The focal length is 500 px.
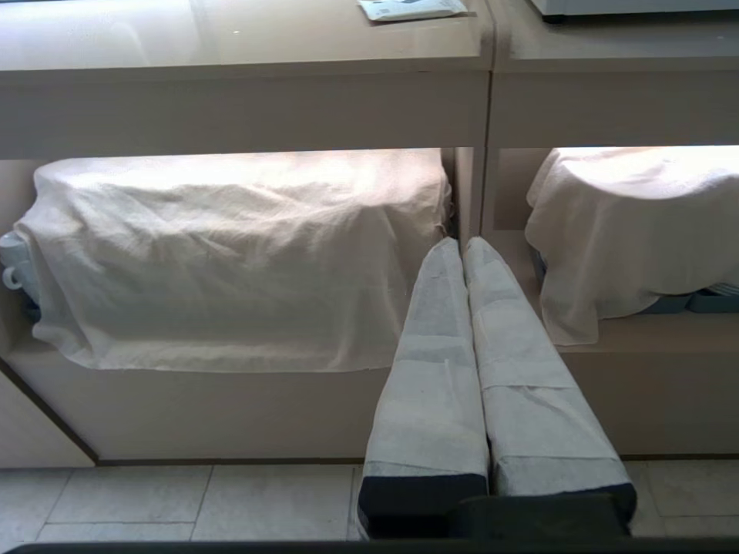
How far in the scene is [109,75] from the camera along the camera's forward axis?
0.555m

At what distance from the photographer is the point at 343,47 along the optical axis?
0.551 m

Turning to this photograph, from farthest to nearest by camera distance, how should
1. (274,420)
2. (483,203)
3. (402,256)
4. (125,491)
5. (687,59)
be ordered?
1. (125,491)
2. (274,420)
3. (402,256)
4. (483,203)
5. (687,59)

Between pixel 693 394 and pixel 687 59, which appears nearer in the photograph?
pixel 687 59

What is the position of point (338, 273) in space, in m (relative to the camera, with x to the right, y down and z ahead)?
(-0.049, -0.007, 0.847)

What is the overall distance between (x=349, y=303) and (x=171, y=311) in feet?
1.062

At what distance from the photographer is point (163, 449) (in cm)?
114.9

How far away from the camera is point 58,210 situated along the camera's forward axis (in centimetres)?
94.3

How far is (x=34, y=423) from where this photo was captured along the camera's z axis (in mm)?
1068

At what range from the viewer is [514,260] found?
3.220 feet

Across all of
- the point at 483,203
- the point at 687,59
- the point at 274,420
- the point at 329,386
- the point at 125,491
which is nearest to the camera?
the point at 687,59

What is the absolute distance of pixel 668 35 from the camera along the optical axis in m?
0.523

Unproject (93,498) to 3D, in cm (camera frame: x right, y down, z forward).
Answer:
(-61.5, 49.8, 117.9)

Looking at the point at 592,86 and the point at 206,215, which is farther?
the point at 206,215

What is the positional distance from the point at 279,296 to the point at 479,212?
0.394 m

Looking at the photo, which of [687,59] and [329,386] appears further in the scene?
[329,386]

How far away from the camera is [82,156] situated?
2.096 feet

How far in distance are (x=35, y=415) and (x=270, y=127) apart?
83.4cm

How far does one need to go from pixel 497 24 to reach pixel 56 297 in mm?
856

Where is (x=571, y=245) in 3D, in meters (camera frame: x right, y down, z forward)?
(0.349, -0.055, 0.836)

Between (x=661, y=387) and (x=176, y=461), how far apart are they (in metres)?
1.056

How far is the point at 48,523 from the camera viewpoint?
1.153 metres

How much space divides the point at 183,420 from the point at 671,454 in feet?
3.464
